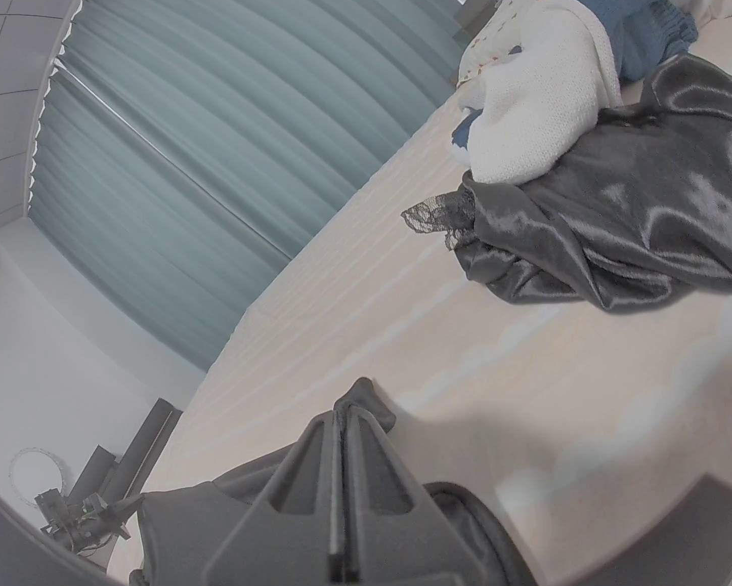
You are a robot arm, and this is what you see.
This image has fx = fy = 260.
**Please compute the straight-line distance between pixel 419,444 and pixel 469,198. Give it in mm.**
161 mm

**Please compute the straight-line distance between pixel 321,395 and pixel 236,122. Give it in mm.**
1480 mm

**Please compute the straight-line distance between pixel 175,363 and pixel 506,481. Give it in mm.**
2700 mm

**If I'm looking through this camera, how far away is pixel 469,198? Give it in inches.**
6.7 in

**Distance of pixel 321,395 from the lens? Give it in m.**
0.261 m

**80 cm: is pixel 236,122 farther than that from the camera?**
Yes

